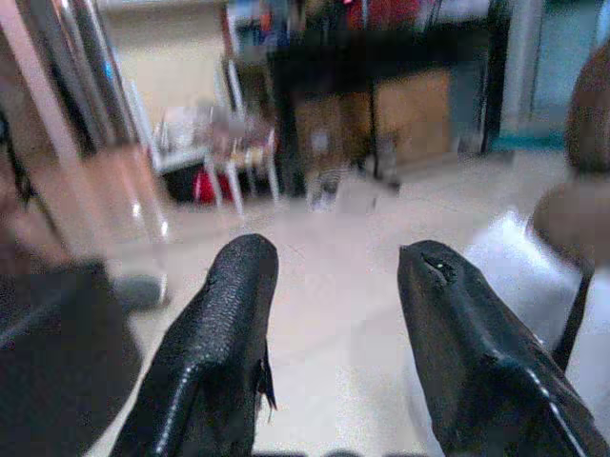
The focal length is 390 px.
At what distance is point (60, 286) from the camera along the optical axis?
2.743 feet

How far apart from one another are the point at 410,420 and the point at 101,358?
691 millimetres

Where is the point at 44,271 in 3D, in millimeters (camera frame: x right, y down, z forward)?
(-619, 100, 891)

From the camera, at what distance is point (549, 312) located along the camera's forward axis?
521 millimetres

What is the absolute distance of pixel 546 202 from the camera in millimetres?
720

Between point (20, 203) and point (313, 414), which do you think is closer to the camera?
point (313, 414)

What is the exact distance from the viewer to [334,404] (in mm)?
832

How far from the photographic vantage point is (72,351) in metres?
0.820

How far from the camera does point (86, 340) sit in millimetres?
848

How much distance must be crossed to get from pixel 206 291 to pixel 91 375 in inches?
37.85

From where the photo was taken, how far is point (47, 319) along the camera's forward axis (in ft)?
2.575

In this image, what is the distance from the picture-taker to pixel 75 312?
83.4cm

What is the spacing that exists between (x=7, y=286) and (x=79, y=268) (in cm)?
15.1

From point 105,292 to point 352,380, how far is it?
617mm

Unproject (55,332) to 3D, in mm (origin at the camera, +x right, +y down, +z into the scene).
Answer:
(-528, 215, 795)

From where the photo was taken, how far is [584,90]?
717mm

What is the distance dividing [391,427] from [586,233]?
1.638 ft

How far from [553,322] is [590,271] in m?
0.089

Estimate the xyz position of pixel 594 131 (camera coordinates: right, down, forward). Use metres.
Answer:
(0.522, -0.179, 0.713)
